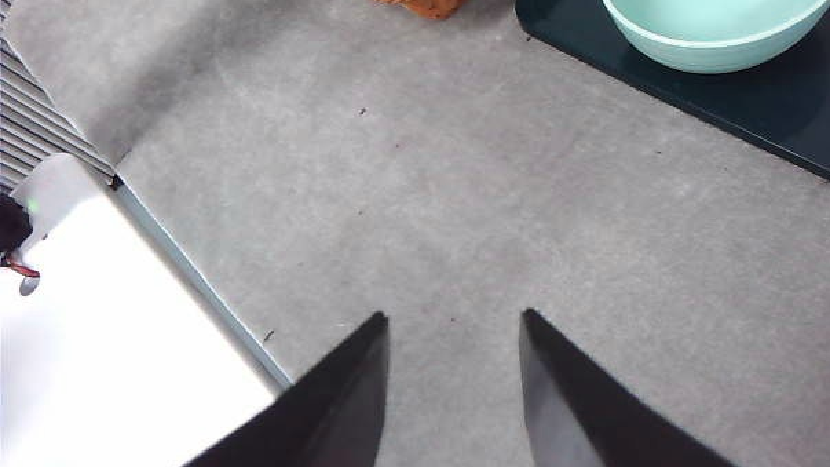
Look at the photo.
What lateral offset do the fingertips have to make up to be aligned with the tray at 808,105? (Unit: inches) Digits only. Count right as positive.
+7.1
Tool tip moves 4.7 inches along its heading. Still short of the tray at 808,105 afterwards?
yes
